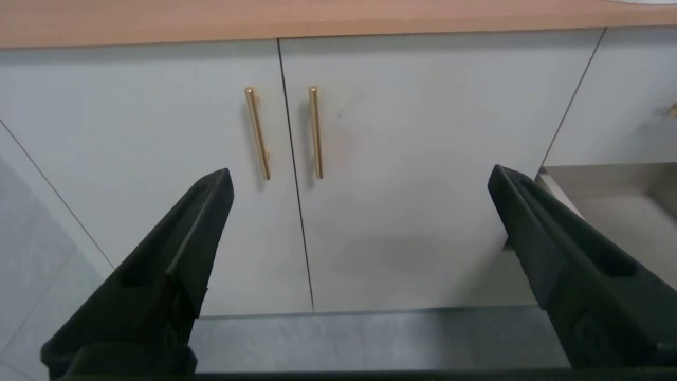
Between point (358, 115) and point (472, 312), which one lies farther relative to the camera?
point (472, 312)

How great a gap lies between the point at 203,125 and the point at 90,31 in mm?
150

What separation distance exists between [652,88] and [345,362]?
2.514 ft

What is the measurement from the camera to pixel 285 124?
45.5 cm

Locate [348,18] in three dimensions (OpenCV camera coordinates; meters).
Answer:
(0.014, -0.186, 0.363)

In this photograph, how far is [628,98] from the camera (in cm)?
45.1

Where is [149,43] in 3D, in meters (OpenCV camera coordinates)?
(-0.204, -0.165, 0.377)

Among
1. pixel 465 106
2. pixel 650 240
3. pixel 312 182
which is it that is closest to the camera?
pixel 465 106

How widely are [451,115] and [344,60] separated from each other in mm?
164

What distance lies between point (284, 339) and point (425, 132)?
25.08 inches

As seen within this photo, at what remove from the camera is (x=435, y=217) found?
59.5 cm

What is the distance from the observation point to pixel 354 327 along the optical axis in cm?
87.0

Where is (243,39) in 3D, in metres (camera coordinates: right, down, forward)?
(-0.100, -0.169, 0.376)

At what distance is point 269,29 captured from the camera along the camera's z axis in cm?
36.8

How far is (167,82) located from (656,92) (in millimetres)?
626

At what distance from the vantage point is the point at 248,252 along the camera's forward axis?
0.638 meters

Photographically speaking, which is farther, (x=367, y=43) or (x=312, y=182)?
(x=312, y=182)

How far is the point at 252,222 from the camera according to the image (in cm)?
58.5

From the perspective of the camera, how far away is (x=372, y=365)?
0.818 metres

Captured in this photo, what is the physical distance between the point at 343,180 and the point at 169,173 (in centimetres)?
25.8

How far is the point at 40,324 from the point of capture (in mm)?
540

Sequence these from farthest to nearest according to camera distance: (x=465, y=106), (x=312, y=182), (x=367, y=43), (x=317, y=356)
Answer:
(x=317, y=356) > (x=312, y=182) > (x=465, y=106) > (x=367, y=43)
